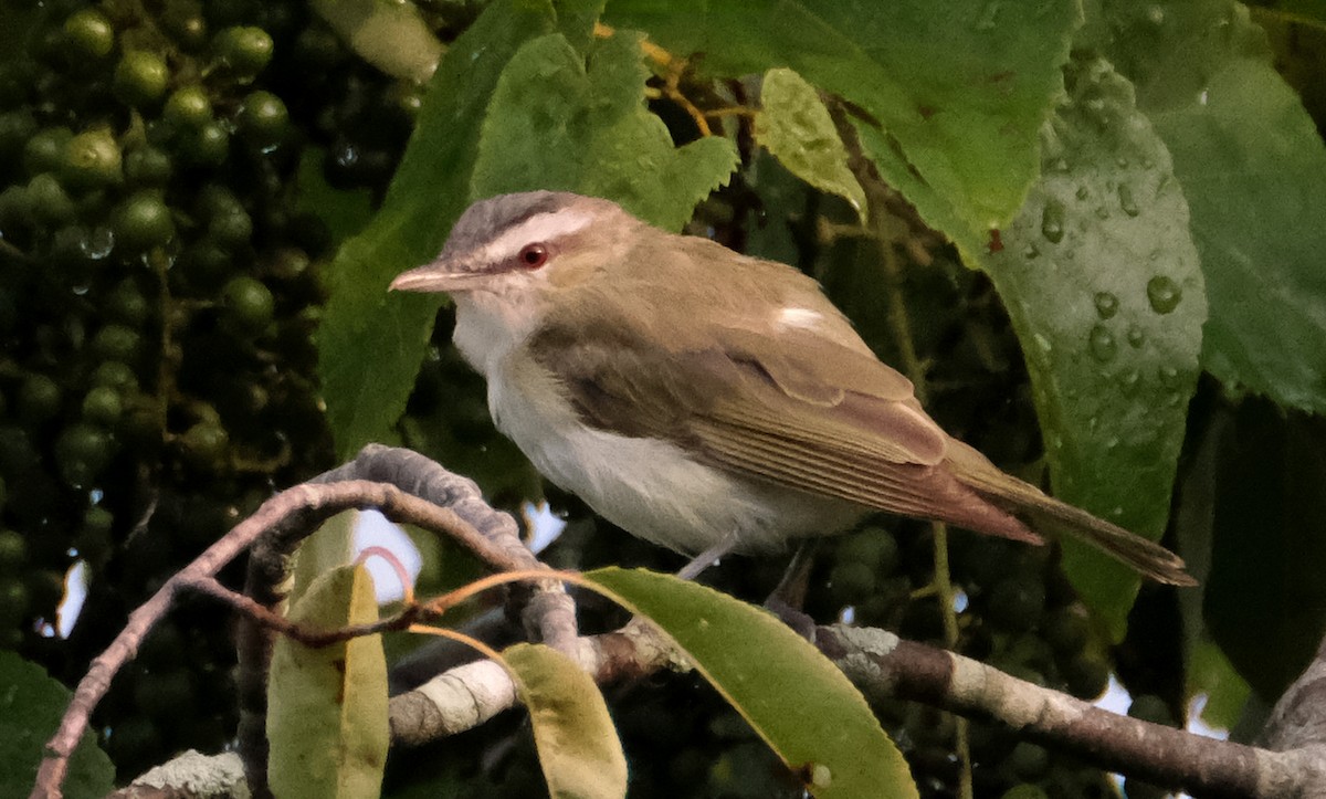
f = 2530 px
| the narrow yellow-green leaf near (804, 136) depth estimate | 346 mm. |
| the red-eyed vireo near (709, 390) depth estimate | 415 mm. |
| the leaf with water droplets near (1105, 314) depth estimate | 355 mm. |
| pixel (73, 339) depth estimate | 364 mm. |
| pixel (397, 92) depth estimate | 374 mm. |
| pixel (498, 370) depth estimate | 403 mm. |
